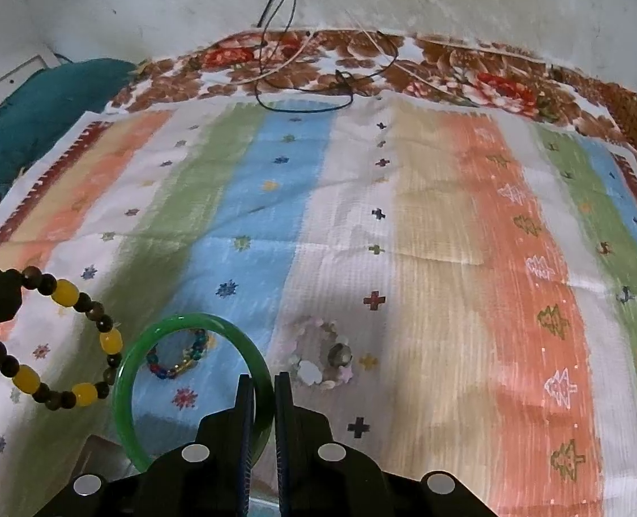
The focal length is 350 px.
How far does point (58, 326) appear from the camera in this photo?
0.979 ft

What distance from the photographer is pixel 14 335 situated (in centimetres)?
28.9

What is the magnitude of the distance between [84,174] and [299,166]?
409 millimetres

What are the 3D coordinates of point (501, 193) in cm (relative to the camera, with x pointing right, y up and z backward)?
(24.6, 9.2, -41.7)

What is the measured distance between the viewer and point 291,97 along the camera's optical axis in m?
0.642

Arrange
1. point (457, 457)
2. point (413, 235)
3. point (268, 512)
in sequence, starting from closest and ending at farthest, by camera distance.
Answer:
point (268, 512), point (457, 457), point (413, 235)

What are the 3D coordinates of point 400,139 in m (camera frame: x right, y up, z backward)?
(0.128, 0.183, -0.504)

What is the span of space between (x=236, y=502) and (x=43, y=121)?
921 millimetres

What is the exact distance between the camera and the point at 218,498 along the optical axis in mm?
59

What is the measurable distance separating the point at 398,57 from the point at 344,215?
552 millimetres

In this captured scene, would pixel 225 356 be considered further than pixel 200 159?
No

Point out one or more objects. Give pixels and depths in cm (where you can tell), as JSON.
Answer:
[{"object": "teal pillow", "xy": [27, 121], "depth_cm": 57.1}, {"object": "green bangle", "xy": [180, 387]}]

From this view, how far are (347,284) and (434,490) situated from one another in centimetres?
26.3

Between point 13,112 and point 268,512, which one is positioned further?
point 13,112

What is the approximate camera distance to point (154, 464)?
63mm

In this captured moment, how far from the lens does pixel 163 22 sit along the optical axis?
0.787 meters

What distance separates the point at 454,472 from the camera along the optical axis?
0.202 meters

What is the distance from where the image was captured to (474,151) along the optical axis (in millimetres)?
489
